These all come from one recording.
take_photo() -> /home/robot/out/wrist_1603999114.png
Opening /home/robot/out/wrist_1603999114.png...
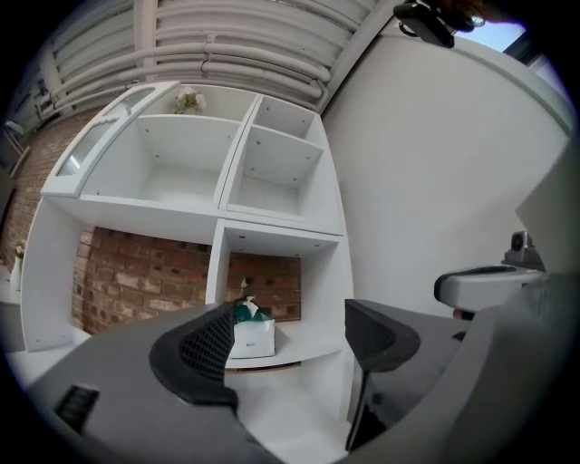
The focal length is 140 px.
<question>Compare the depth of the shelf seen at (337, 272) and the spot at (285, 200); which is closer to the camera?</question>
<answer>the shelf seen at (337, 272)</answer>
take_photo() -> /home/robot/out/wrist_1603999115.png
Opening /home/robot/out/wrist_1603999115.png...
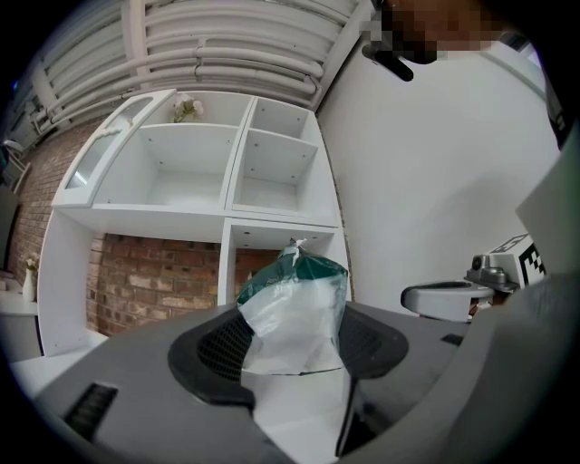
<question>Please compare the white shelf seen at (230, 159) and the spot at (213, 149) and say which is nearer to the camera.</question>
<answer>the white shelf seen at (230, 159)</answer>
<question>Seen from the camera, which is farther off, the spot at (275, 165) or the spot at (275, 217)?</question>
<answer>the spot at (275, 165)</answer>
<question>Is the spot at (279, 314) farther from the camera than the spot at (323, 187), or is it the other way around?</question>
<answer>the spot at (323, 187)</answer>
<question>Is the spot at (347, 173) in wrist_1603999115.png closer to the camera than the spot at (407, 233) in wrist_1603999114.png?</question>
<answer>no</answer>
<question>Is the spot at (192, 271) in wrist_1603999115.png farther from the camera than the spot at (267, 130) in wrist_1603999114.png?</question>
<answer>yes</answer>
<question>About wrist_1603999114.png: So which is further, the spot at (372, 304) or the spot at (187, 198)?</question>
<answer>the spot at (187, 198)</answer>
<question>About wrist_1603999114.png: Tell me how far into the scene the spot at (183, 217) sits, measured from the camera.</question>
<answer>0.238 meters</answer>
